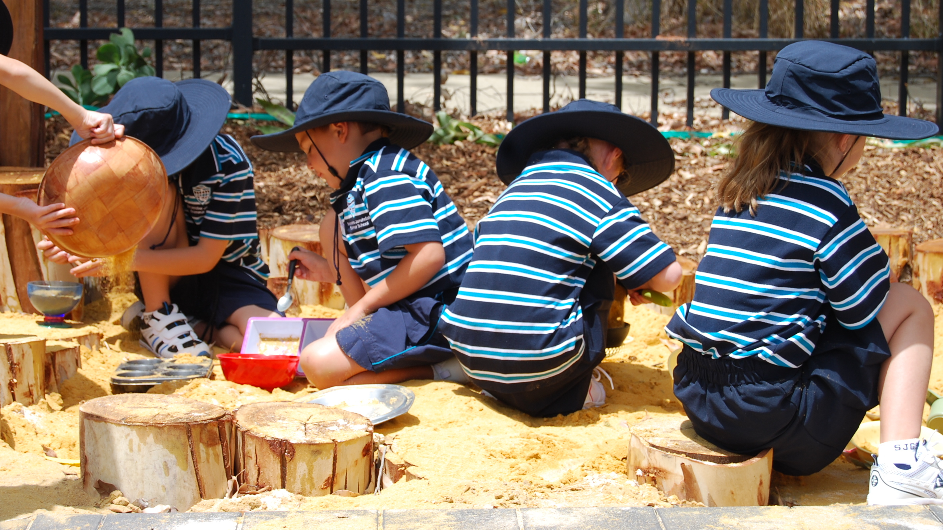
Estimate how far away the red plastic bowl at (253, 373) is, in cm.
324.0
